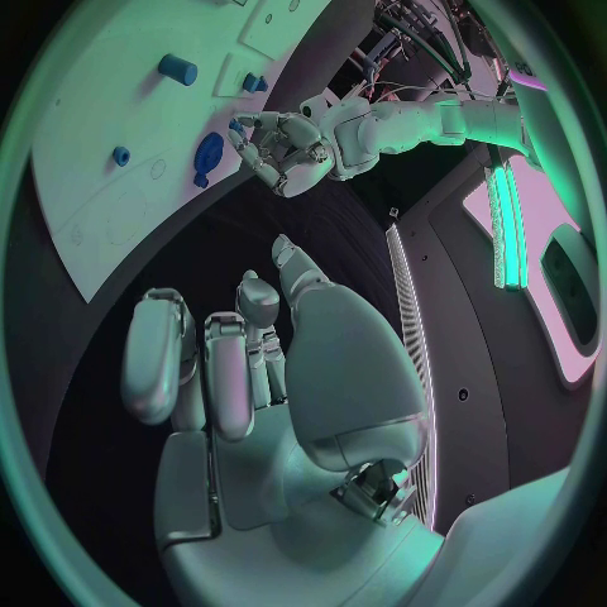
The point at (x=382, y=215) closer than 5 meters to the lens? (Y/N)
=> Y.
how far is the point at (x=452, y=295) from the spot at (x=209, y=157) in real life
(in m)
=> 2.2 meters.
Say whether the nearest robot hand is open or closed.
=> Partly open
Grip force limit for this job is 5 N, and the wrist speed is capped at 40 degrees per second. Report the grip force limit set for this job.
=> The grip force limit is 5 N.
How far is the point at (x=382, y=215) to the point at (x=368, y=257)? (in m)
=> 1.5 meters.
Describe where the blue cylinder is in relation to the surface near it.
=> The blue cylinder is on the white panel.
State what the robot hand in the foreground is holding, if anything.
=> The foreground hand does not appear to be holding anything.
